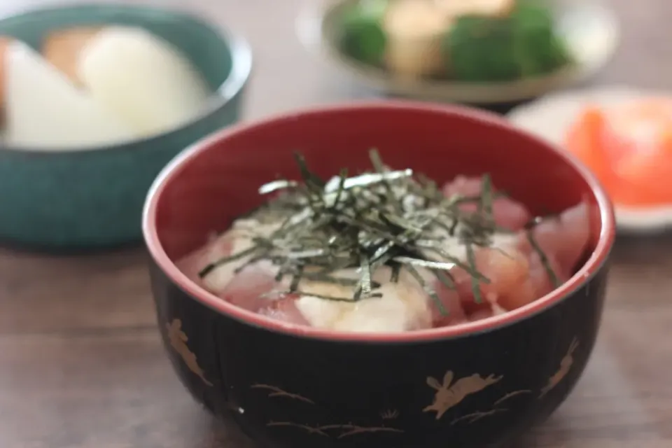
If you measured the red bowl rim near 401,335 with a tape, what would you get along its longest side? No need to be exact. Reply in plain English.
A ruler laid along the red bowl rim near 401,335 would read about 11 cm.

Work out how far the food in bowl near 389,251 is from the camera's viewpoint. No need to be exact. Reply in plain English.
In camera coordinates, the food in bowl near 389,251 has a depth of 32 cm.

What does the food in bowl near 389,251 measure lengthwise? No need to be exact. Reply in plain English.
The object referred to as the food in bowl near 389,251 is roughly 11 cm long.

